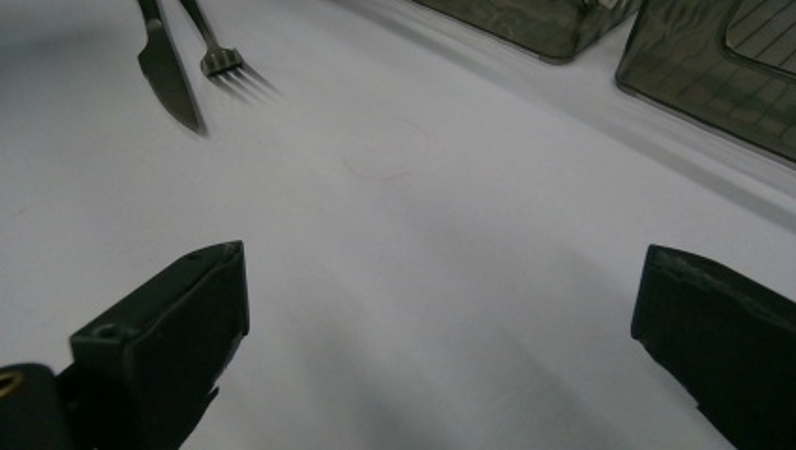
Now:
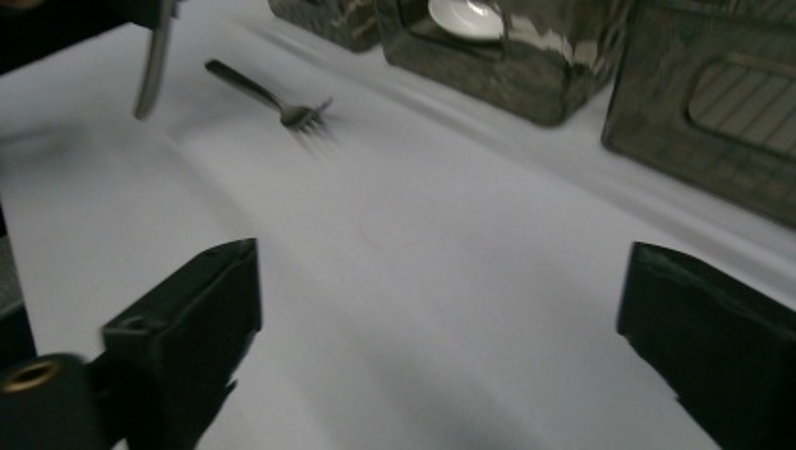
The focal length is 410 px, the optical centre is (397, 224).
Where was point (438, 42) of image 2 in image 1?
out of view
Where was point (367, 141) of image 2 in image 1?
[353, 68]
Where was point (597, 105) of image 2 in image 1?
[611, 43]
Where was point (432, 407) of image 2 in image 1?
[427, 355]
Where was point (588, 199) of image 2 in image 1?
[600, 139]
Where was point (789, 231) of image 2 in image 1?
out of view
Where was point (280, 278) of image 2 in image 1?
[249, 210]
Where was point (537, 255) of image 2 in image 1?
[545, 195]
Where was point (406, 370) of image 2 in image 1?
[396, 313]
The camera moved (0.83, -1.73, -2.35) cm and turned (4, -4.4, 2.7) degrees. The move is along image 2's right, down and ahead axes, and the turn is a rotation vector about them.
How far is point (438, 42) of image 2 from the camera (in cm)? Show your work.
In image 1: out of view, so can't triangulate
Depth by eye ≈ 25.2 cm
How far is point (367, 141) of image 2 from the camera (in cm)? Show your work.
In image 1: (353, 68)
Lens distortion: small
Without the rotation = (353, 68) rotated by (-4, 4.4, -2.7) degrees = (379, 102)
Disparity in y = 102 − 141 = -39 px
Pixels from centre = 102 − 224 = -122 px
Depth = (focal length × move down − pixels from centre × move ahead) / disparity = (410 × (-1.73) − (-122) × (-2.35)) / (-39) = (-709.3 − 286.7) / (-39) = -996 / (-39) = 25.5 cm
